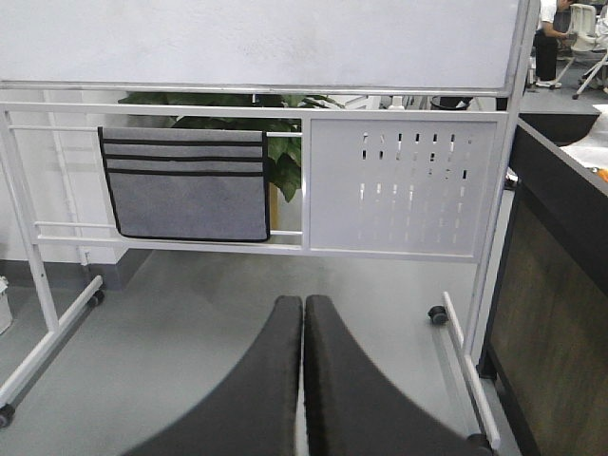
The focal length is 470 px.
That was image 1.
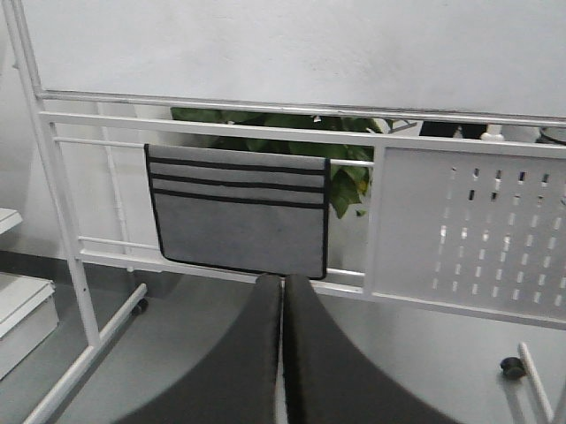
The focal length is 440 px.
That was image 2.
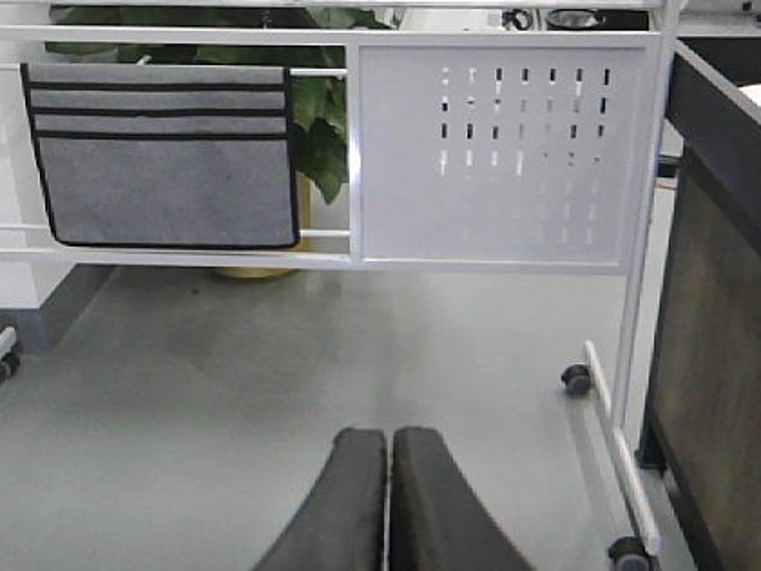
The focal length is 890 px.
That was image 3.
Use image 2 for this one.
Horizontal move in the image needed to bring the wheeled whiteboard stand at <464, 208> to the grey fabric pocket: left.
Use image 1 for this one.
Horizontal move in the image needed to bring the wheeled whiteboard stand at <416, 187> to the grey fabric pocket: left.
